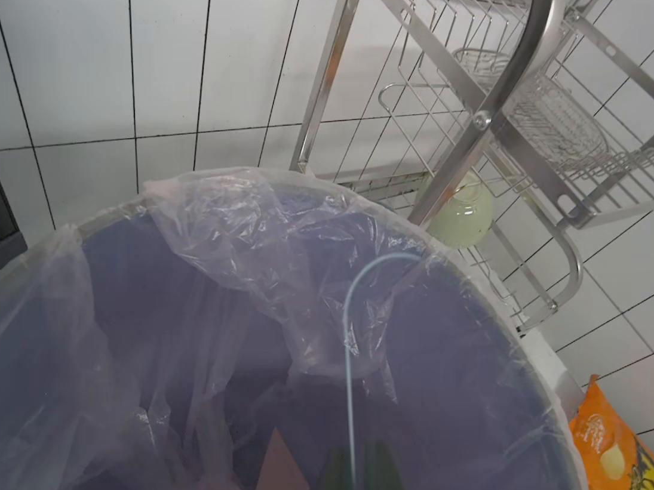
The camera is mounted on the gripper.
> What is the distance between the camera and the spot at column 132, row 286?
Approximately 19 cm
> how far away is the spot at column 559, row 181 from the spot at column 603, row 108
Approximately 38 cm
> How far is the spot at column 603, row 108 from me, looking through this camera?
Approximately 48 cm
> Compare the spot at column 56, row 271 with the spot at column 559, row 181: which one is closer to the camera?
The spot at column 56, row 271
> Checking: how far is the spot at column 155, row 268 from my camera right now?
Approximately 19 cm
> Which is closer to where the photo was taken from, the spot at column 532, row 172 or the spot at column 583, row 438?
The spot at column 532, row 172
